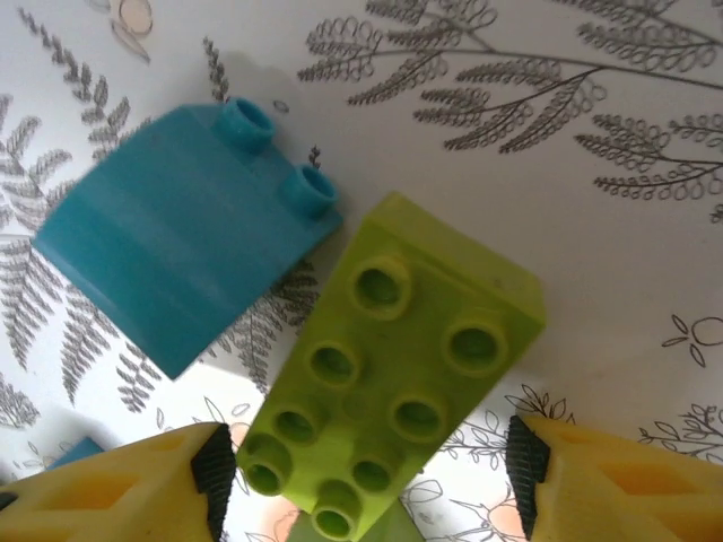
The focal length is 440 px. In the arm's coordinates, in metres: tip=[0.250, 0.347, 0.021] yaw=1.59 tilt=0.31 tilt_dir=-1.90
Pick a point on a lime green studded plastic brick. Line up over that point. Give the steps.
Lime green studded plastic brick: pixel (390, 384)
Going straight down, the gripper lands at: (370, 438)
Error right in the picture ≈ 0.006 m
Error up in the picture ≈ 0.022 m
Picture right, in the arm's axes = (cos(yaw), sin(yaw)) = (cos(1.59), sin(1.59)) = (-0.019, 1.000)
Picture up, in the arm's axes = (-sin(yaw), cos(yaw)) = (-1.000, -0.019)
Move = error right × picture right + error up × picture up = 0.006 × (-0.019, 1.000) + 0.022 × (-1.000, -0.019) = (-0.022, 0.006) m
Target = tip + move = (0.250, 0.347) + (-0.022, 0.006) = (0.228, 0.353) m
Distance to move = √((-0.022)² + 0.006²) = 0.023 m
Already lined up (within 0.02 m)? 0.023 ≥ 0.02, so no
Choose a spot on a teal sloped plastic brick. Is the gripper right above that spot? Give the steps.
Teal sloped plastic brick: pixel (181, 226)
Going straight down, the gripper lands at: (370, 438)
Error right in the picture ≈ -0.024 m
Error up in the picture ≈ 0.048 m
Picture right, in the arm's axes = (cos(yaw), sin(yaw)) = (cos(1.59), sin(1.59)) = (-0.019, 1.000)
Picture up, in the arm's axes = (-sin(yaw), cos(yaw)) = (-1.000, -0.019)
Move = error right × picture right + error up × picture up = -0.024 × (-0.019, 1.000) + 0.048 × (-1.000, -0.019) = (-0.048, -0.025) m
Target = tip + move = (0.250, 0.347) + (-0.048, -0.025) = (0.202, 0.322) m
Distance to move = √((-0.048)² + (-0.025)²) = 0.054 m
Lined up (within 0.02 m)? 0.054 ≥ 0.02, so no
